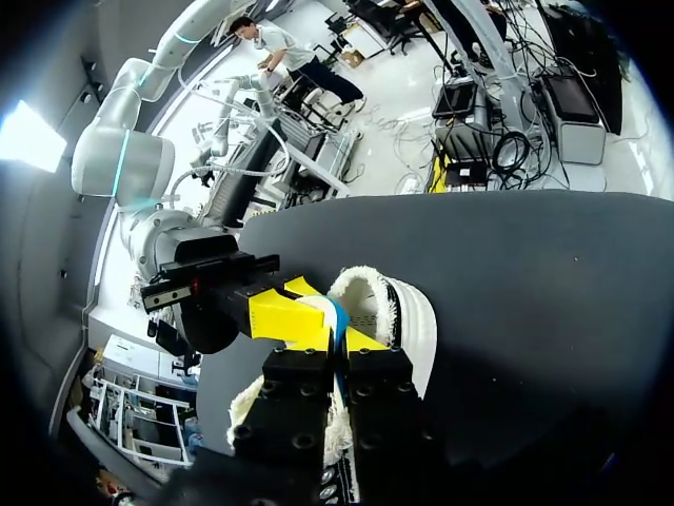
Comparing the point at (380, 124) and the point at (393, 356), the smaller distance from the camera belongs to the point at (393, 356).
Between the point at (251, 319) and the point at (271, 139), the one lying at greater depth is the point at (271, 139).
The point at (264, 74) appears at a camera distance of 118.1 centimetres.
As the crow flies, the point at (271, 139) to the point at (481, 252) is 127.4 centimetres.
